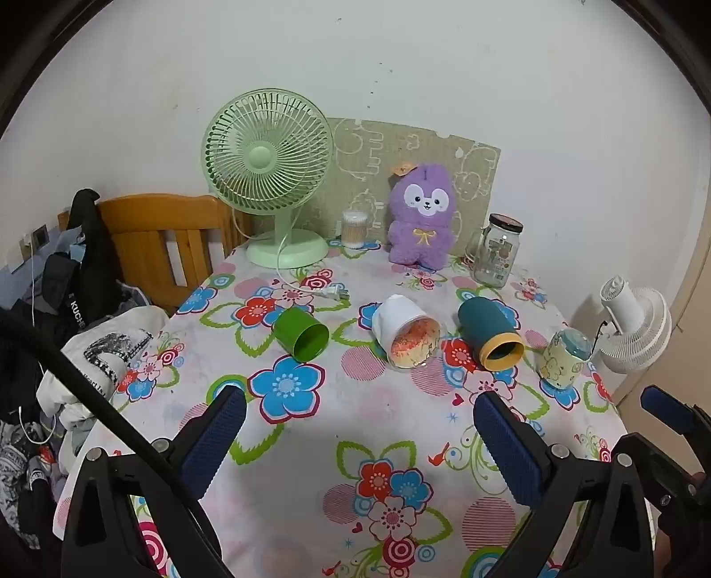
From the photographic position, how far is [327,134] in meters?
0.35

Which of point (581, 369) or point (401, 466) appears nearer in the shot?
point (401, 466)

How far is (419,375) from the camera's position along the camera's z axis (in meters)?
0.32

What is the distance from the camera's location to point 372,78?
1.373 ft

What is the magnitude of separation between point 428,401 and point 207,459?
0.26 m

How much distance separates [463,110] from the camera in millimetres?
442

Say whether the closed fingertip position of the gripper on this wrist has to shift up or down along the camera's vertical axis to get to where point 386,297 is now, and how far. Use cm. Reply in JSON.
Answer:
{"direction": "up", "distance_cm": 5.6}

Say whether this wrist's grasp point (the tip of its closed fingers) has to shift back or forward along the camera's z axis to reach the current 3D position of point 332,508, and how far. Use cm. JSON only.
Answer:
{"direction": "forward", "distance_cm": 5.6}

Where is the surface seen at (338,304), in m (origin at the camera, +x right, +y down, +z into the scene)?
(-0.031, -0.010, 0.426)

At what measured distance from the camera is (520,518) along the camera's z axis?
16.9 centimetres

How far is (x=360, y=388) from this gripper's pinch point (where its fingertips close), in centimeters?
17.6

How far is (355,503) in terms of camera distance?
0.632 feet

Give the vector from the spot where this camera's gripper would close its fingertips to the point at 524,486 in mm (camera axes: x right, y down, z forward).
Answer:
(53, 21, -69)

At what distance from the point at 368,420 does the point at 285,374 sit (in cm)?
11.1

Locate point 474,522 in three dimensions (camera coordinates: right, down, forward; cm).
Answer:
(10.5, 19.0, 17.4)

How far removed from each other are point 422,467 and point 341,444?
8.2 centimetres

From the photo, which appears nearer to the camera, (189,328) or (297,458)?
(297,458)

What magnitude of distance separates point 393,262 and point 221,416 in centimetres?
51.1

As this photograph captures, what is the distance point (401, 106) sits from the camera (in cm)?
45.4

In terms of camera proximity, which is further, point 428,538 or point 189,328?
point 189,328

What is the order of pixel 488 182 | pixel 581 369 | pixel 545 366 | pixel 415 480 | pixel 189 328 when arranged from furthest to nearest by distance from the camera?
pixel 488 182, pixel 189 328, pixel 545 366, pixel 581 369, pixel 415 480

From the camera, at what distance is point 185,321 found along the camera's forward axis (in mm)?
354

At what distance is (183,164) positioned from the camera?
0.53m

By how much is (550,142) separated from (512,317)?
0.45 m

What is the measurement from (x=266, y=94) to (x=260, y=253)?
11.98 inches

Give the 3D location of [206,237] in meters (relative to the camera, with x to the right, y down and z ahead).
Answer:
(-0.411, -0.197, 0.640)

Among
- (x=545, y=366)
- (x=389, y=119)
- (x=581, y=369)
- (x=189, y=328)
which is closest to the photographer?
(x=581, y=369)
